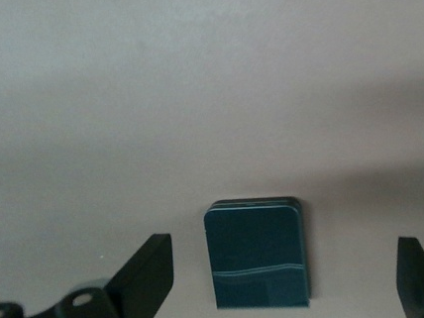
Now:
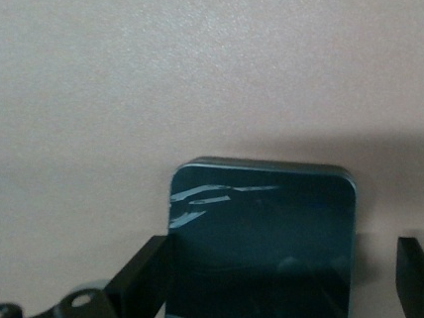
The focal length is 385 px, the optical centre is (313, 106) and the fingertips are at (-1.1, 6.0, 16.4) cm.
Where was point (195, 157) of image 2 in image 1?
[215, 200]
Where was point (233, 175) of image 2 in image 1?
[250, 214]
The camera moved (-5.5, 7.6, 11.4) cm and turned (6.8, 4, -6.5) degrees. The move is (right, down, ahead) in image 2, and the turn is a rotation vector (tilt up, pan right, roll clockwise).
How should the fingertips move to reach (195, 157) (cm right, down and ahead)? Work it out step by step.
Match in image 1: (215, 200)
Lens distortion: small
Corrected for the turn = (215, 200) rotated by (-6.8, -4, 6.5) degrees = (168, 239)
Parallax in y = 239 - 157 = 82 px
Pixels from centre = 239 - 106 = 133 px
Depth = (focal length × move down - pixels from centre × move ahead) / parallax = (385 × 7.6 - 133 × 11.4) / 82 = (2926 - 1516.2) / 82 = 1409.8 / 82 = 17.2 cm
Right of the camera = (x - centre x) × depth / focal length = (195 - 313) × 17.2 / 385 = -5.3 cm
Down from the camera = (y - centre y) × depth / focal length = (157 - 106) × 17.2 / 385 = 2.3 cm
Offset = (right, down, depth) - fingertips = (-5.3, 2.3, 17.2) - (-1.1, 6.0, 16.4) = (-4.2, -3.7, 0.8) cm
Between the fingers? no
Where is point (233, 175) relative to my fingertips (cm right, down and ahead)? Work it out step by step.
Match in image 1: (250, 214)
Lens distortion: small
Corrected for the turn = (250, 214) rotated by (-6.8, -4, 6.5) degrees = (204, 257)
Parallax in y = 257 - 175 = 82 px
Pixels from centre = 257 - 106 = 151 px
Depth = (focal length × move down - pixels from centre × move ahead) / parallax = (385 × 7.6 - 151 × 11.4) / 82 = (2926 - 1721.4) / 82 = 1204.6 / 82 = 14.7 cm
Right of the camera = (x - centre x) × depth / focal length = (233 - 313) × 14.7 / 385 = -3.1 cm
Down from the camera = (y - centre y) × depth / focal length = (175 - 106) × 14.7 / 385 = 2.6 cm
Offset = (right, down, depth) - fingertips = (-3.1, 2.6, 14.7) - (-1.1, 6.0, 16.4) = (-2.0, -3.4, -1.7) cm
Between the fingers? no
